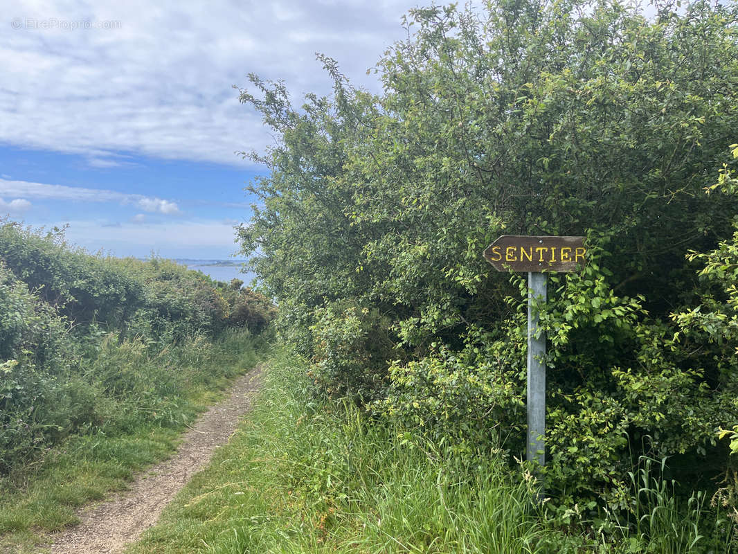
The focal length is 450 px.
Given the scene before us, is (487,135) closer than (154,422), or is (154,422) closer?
(487,135)

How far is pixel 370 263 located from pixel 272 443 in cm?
277

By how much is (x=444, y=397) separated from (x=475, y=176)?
2.12 meters

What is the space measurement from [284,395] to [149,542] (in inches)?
125

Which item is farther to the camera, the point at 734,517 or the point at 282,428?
the point at 282,428

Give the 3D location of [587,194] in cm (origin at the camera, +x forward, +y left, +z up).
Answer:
(409, -198, 75)

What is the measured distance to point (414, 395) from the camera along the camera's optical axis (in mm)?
3994

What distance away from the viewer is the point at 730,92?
3775mm

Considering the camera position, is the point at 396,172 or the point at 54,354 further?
the point at 54,354

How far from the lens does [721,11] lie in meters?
4.35

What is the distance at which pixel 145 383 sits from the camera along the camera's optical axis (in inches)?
349

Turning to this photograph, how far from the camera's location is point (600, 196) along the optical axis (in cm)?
401

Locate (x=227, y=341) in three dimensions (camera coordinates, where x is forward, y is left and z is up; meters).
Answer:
(14.89, 4.68, -2.12)

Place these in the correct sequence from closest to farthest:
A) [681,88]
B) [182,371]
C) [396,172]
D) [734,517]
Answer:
[734,517], [681,88], [396,172], [182,371]

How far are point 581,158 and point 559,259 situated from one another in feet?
3.13

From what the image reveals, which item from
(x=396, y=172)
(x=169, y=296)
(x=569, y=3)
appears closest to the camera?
(x=569, y=3)

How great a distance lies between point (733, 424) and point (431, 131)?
377 cm

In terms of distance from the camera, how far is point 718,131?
3.60m

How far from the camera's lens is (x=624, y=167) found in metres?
3.88

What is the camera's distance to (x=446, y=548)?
9.93 feet

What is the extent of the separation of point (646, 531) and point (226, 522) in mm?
3653

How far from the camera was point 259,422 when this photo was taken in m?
6.98

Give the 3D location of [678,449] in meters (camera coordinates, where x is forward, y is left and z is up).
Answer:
(3.30, -2.27, -1.26)
